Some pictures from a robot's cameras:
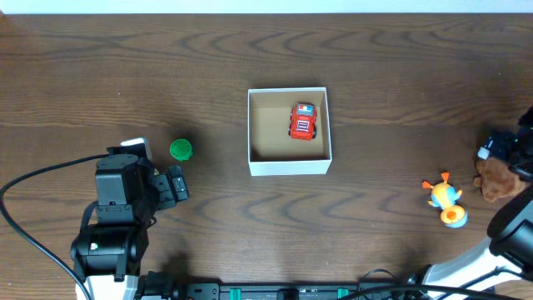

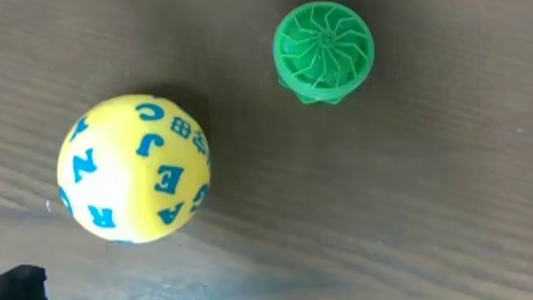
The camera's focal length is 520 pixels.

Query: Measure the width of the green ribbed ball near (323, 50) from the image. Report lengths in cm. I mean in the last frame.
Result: 5.1 centimeters wide.
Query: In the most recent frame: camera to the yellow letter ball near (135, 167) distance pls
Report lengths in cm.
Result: 20.5 centimeters.
